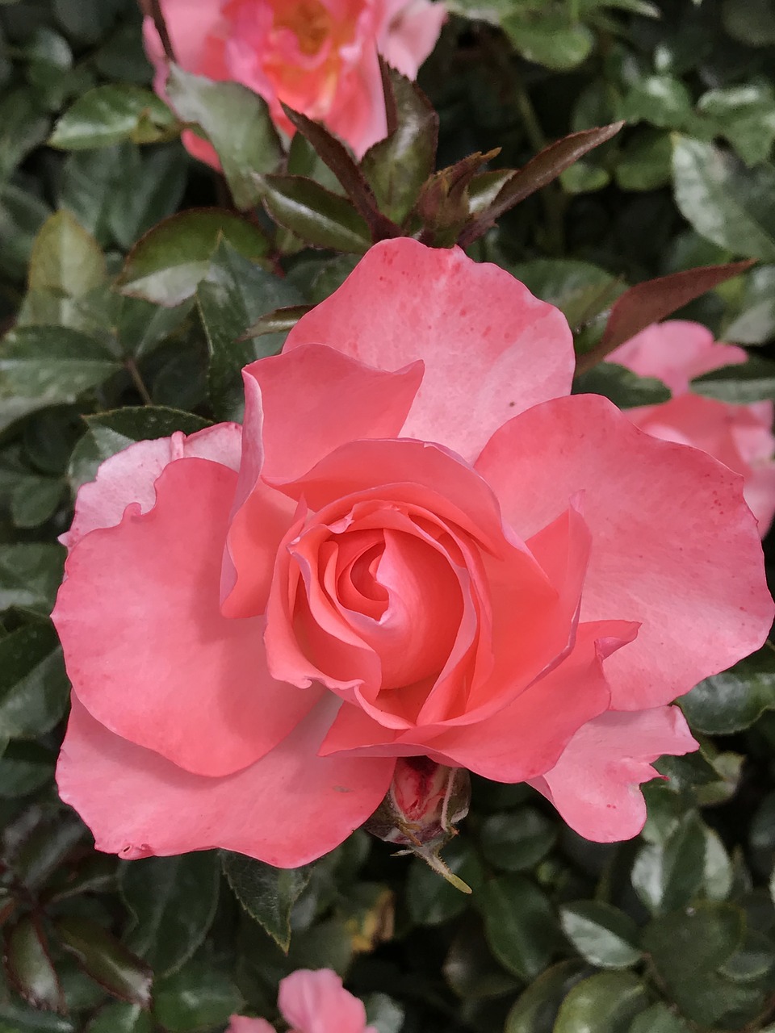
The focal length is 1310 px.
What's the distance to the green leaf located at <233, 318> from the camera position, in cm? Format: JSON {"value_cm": 18.4}
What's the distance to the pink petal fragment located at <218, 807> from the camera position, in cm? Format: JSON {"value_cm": 14.9}
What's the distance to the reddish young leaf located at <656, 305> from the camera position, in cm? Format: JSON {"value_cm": 17.6}
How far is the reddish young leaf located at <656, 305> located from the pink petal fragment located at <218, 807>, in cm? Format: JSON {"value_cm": 8.7}
